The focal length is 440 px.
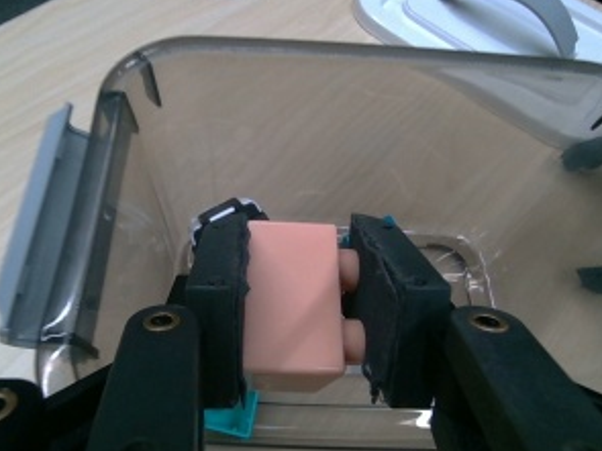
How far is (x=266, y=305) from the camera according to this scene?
9.4 cm

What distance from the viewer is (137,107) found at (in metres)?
0.177

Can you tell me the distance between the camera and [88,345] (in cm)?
12.7

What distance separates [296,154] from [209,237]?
0.157m

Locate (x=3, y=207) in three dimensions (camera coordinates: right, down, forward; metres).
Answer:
(-0.194, -0.012, 0.269)

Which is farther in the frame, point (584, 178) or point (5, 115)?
point (5, 115)

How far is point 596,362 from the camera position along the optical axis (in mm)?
280

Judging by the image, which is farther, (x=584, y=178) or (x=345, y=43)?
(x=584, y=178)

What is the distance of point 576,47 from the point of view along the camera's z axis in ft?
1.332

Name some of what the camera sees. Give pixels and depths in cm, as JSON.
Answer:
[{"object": "teal brick", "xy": [229, 419], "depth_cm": 20.5}, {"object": "pale pink brick", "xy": [294, 301], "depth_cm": 9.5}]

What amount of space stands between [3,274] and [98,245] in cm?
2.9

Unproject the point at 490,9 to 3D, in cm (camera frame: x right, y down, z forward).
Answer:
(17.1, -19.6, 41.8)

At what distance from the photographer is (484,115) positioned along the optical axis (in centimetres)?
22.5

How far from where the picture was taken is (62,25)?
354mm

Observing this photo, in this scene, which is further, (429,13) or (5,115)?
(429,13)

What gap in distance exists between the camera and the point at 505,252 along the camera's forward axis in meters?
0.308

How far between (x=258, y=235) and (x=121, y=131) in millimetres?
89

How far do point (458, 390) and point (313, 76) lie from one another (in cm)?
15.7
